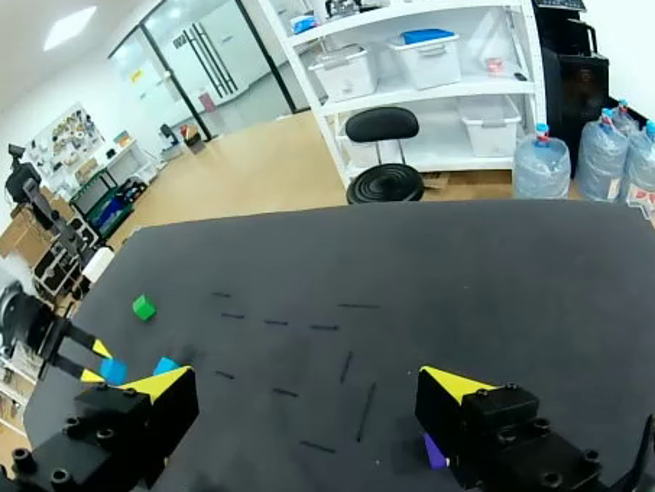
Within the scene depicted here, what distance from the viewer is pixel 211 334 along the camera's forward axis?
1.278 ft

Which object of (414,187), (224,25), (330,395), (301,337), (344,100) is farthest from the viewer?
(224,25)

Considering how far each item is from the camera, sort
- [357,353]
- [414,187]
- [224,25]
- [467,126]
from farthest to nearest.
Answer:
[224,25]
[467,126]
[414,187]
[357,353]

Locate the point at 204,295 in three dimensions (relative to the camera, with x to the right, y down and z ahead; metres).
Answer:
(-0.196, 0.078, 0.457)

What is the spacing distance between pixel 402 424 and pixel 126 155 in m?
5.610

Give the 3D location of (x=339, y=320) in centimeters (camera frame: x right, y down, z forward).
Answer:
(1.3, 8.3, 33.6)

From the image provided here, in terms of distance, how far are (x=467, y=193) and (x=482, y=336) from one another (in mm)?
1406

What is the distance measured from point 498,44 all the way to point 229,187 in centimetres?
244.4

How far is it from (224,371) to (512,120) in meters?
1.502

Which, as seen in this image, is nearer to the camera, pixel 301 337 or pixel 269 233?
pixel 301 337

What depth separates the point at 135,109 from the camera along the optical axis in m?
4.193

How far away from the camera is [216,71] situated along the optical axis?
11.340ft

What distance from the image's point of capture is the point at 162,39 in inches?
124.53

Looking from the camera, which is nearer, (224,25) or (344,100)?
(344,100)

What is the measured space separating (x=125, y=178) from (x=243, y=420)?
529.9cm

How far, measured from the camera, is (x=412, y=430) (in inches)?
8.67

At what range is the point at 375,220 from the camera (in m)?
0.436

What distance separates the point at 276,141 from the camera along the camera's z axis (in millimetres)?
3098

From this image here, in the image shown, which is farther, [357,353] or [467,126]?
[467,126]

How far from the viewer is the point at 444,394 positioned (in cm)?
8.2

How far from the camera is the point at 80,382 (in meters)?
0.412

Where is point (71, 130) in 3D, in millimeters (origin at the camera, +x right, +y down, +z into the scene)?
(-4486, -2155, 3709)

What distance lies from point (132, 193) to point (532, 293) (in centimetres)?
500.1
